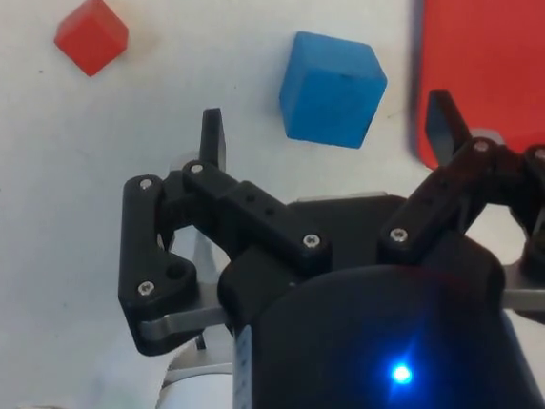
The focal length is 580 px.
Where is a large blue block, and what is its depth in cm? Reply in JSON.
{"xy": [333, 85], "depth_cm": 33.0}
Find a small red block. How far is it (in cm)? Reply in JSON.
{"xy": [92, 34], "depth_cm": 33.0}
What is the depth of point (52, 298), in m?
0.51
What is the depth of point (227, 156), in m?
0.42
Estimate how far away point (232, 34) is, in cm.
36.4
